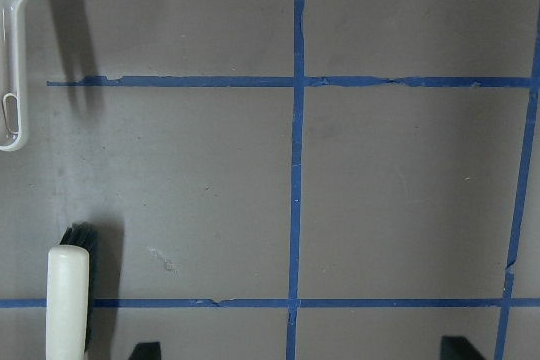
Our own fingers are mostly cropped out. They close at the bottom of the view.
fingertip-to-white-handled brush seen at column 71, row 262 lateral offset ... left: 19.7 cm
axial distance tip to the white-handled brush ... 28.2 cm
